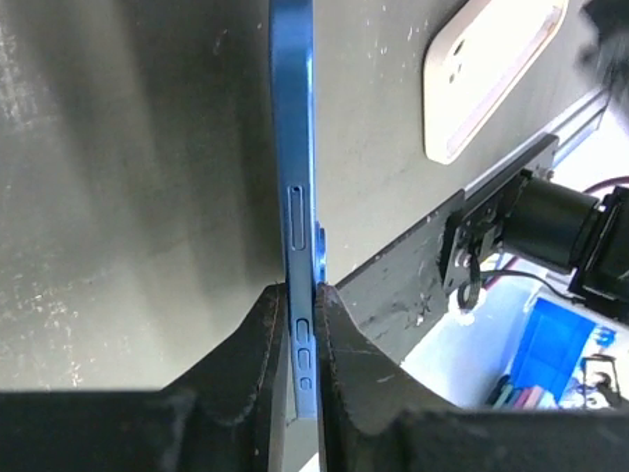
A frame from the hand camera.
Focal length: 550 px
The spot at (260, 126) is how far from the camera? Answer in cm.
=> 17.7 cm
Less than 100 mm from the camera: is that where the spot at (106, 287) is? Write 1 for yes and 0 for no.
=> 0
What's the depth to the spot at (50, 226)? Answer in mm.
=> 130 mm
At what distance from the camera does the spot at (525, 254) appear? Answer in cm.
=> 41.4 cm
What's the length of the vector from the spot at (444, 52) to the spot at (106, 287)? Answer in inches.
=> 6.8 in
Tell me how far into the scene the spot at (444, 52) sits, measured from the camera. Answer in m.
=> 0.239 m
